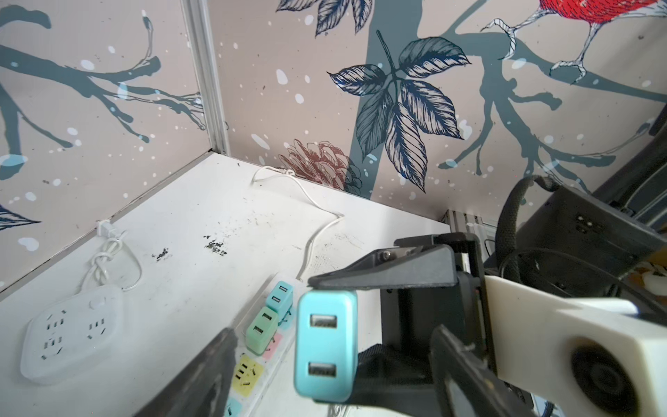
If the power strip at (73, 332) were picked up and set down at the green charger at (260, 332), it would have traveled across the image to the right.
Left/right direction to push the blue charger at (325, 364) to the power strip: left.
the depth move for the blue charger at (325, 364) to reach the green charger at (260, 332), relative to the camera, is farther
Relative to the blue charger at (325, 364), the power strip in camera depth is farther.
